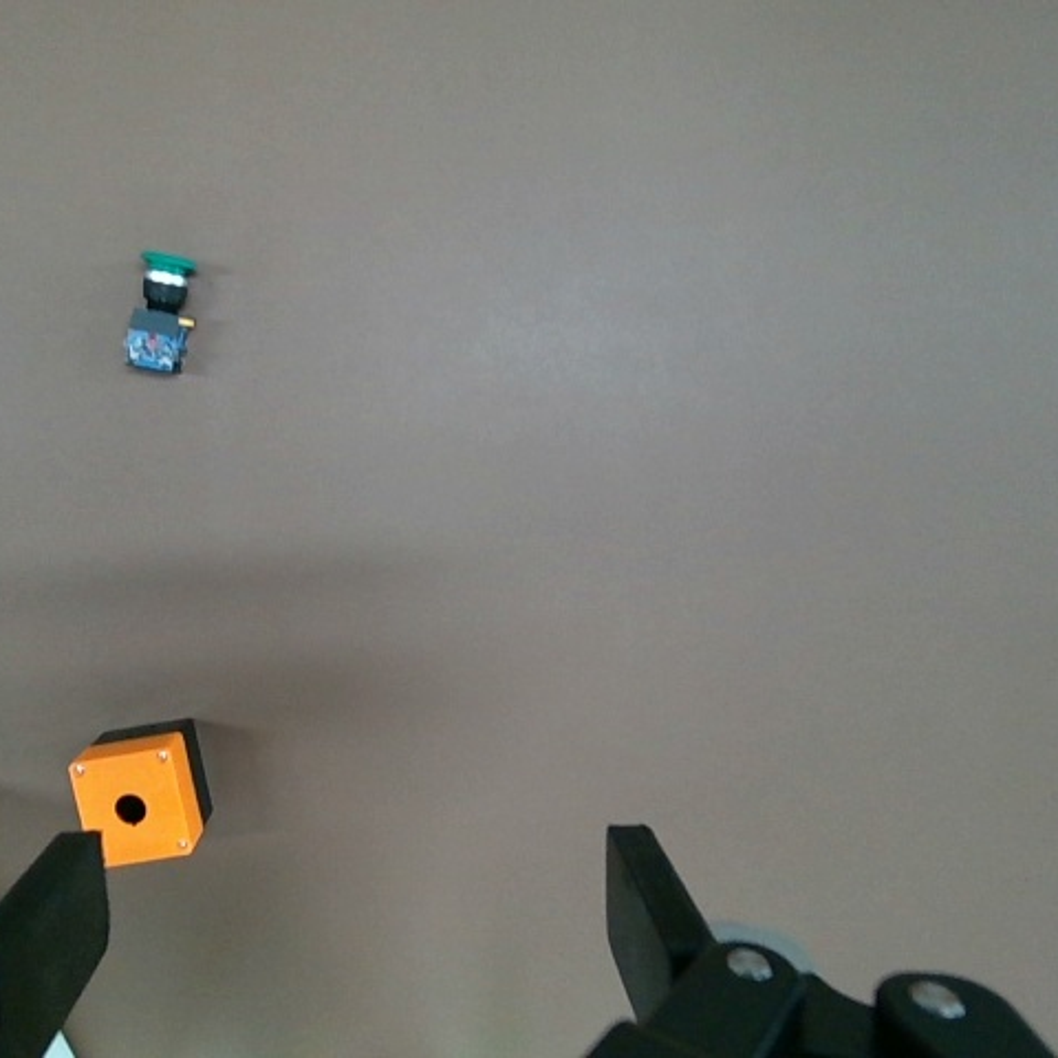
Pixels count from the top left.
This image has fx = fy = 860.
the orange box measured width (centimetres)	8.6
